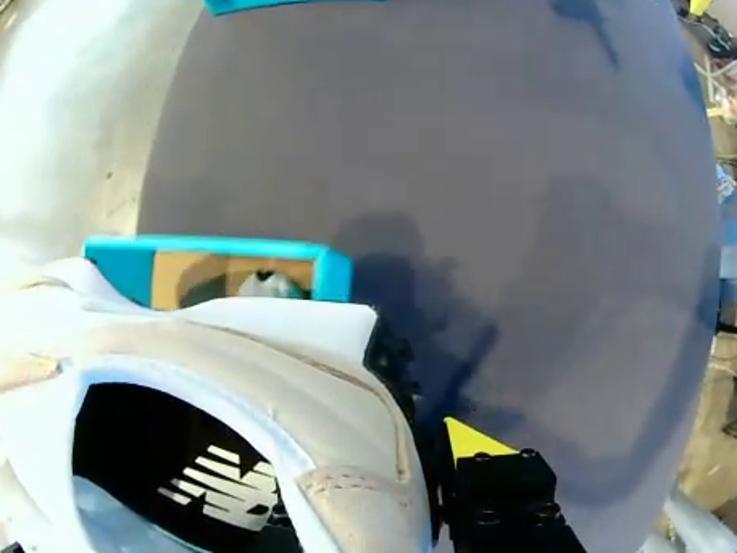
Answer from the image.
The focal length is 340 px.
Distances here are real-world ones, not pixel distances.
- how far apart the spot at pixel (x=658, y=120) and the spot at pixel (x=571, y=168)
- ~23.7 cm
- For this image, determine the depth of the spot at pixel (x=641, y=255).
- ~37.8 cm
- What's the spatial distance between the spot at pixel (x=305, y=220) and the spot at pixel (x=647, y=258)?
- ~48.5 cm
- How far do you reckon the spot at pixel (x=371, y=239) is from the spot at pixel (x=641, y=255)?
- ~38.8 cm
